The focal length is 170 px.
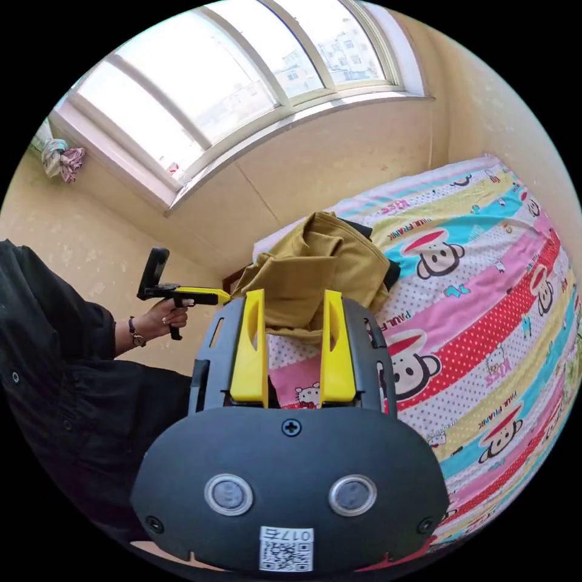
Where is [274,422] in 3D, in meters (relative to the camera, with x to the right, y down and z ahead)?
(-0.005, 0.040, 0.045)

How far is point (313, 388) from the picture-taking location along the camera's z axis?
1.231 feet

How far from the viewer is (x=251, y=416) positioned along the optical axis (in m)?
0.046

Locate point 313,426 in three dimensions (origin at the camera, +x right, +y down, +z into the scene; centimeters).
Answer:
(0.7, 4.1, 4.4)

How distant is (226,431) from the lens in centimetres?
4.2

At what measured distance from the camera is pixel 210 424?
43 mm

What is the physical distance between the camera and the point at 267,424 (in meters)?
0.045

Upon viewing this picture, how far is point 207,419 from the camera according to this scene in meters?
0.044

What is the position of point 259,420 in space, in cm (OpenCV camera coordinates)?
(-1.0, 4.0, 4.6)

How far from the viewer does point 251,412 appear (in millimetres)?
48

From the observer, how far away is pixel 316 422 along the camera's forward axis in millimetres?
45

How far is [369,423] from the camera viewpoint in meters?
0.043
